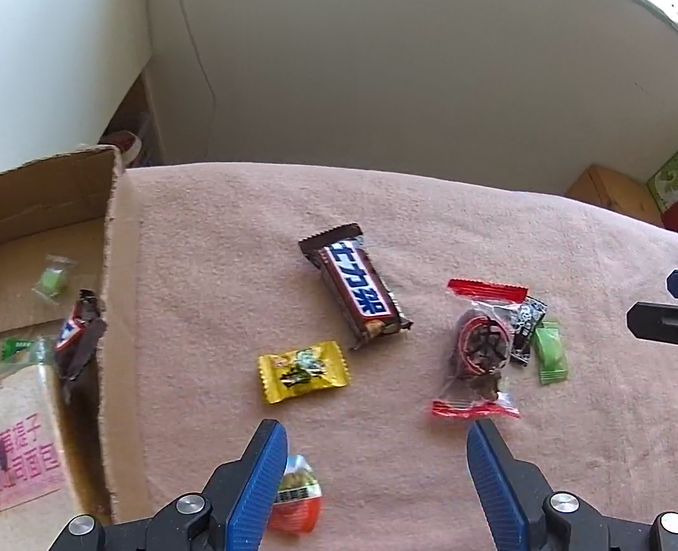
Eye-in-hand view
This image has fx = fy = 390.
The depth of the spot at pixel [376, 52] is 57cm.
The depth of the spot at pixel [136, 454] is 16cm.
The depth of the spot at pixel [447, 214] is 28cm.
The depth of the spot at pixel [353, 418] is 20cm.
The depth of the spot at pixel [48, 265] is 21cm.
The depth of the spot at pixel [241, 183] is 27cm.
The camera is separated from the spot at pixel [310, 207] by 26cm.
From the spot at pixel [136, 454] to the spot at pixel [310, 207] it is 19cm.
